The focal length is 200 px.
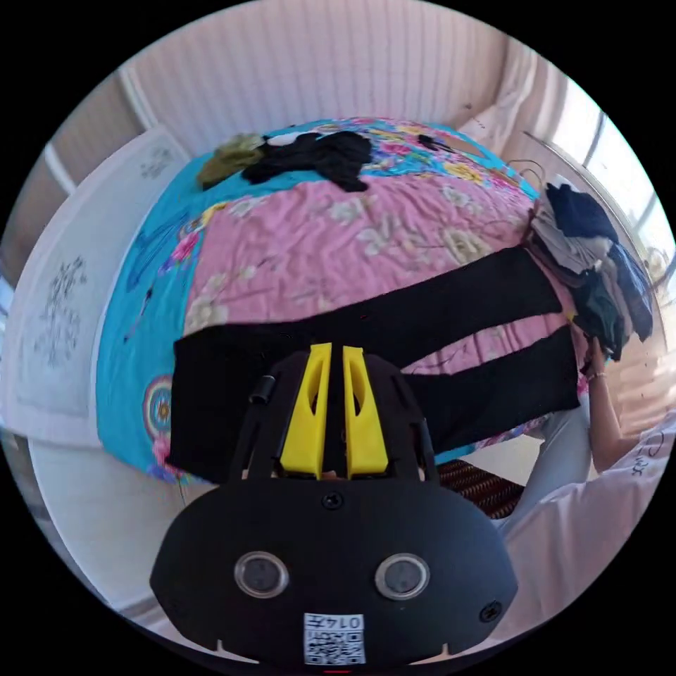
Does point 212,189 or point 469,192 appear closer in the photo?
point 469,192

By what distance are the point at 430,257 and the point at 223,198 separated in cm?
87.0

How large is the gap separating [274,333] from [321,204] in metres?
0.45

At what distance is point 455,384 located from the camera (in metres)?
0.38

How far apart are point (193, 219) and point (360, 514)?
1.06 meters

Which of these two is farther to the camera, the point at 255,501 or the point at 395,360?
the point at 395,360

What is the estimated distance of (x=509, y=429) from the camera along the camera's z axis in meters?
0.36

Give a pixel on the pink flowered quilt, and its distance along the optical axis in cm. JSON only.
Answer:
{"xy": [317, 232], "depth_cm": 50.7}

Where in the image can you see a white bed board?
(63, 317)

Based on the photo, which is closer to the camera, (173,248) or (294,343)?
(294,343)

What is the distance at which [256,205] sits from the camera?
1.876 feet

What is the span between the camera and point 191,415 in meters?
0.38

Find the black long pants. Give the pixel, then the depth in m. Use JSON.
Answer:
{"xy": [436, 310], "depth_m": 0.430}

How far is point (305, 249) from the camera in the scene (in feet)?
1.61

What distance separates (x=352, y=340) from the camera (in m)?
0.41

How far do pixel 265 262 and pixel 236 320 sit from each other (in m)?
0.17

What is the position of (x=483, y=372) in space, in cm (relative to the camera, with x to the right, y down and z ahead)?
(32.8, 6.2, 38.4)

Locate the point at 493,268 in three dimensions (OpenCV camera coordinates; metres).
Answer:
(0.460, -0.229, 0.463)

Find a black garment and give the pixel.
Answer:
(317,154)

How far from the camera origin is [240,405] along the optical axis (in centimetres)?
37.7

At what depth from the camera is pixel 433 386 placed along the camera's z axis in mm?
379
